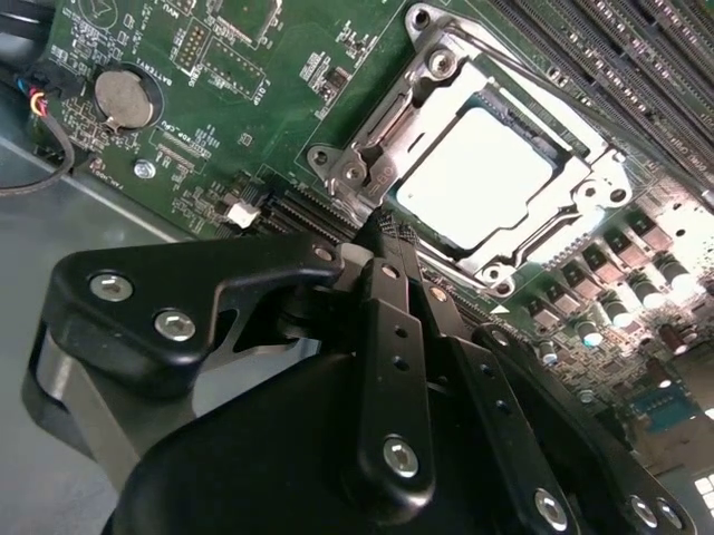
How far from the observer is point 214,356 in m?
0.09

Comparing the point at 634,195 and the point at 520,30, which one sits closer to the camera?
the point at 520,30

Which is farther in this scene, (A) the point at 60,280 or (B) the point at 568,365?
(B) the point at 568,365

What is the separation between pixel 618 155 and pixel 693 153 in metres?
0.03

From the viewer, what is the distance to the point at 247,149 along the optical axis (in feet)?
0.54

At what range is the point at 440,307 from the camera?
0.12 metres

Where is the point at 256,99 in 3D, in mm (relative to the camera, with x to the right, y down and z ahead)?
(-34, -57, 152)

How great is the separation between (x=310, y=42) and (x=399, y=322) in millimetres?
98

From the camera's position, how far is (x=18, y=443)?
22.8 centimetres

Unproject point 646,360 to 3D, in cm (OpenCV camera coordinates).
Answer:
(13.7, 4.5, 20.5)

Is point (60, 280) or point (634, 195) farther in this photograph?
point (634, 195)

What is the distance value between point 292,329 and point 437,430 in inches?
1.73

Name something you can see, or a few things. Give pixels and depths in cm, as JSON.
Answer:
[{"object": "cpu cover", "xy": [475, 185], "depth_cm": 15.4}]

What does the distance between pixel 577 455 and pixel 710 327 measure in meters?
0.15

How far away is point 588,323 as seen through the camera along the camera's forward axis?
19.3 cm

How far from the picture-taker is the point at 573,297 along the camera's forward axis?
18.2cm

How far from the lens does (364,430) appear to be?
6.4 cm

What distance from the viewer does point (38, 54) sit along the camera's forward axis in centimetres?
16.4
